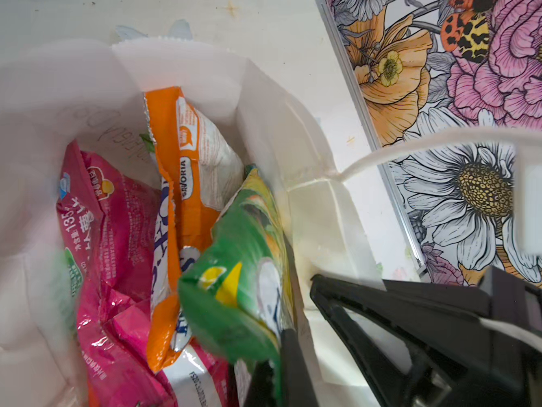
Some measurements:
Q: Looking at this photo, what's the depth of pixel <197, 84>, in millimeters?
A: Roughly 151 mm
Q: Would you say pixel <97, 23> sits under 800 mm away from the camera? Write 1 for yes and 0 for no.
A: 1
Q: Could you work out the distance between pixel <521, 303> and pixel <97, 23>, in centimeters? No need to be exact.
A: Roughly 50 cm
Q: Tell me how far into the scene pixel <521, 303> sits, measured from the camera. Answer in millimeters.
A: Roughly 122 mm
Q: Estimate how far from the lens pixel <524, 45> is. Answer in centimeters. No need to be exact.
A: Roughly 38 cm
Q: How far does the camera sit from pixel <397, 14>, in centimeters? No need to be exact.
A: Roughly 52 cm
